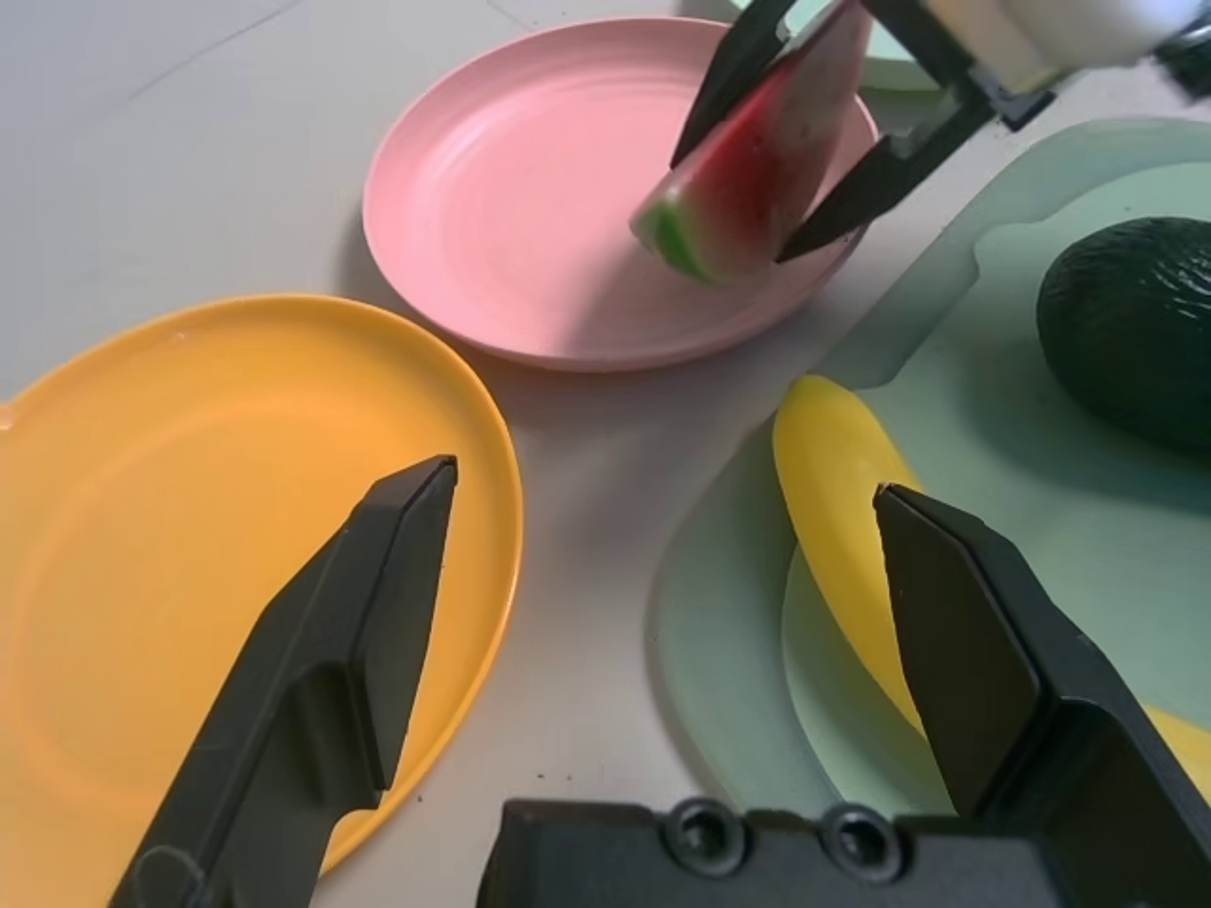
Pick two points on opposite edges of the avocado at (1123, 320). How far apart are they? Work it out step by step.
Real span ≈ 5.8 cm
Edges: (1123, 224), (1123, 428)
Apparent span = 428 - 224 = 204 px
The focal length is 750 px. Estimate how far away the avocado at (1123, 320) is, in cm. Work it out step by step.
Depth = focal length * real span / apparent span = 750 * 5.8 / 204 = 21.3 cm
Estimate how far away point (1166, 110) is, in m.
0.298
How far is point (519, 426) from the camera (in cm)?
26.0
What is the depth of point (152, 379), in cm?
27.5
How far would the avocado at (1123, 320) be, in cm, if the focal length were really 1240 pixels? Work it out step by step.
Depth = focal length * real span / apparent span = 1240 * 5.8 / 204 = 35.3 cm
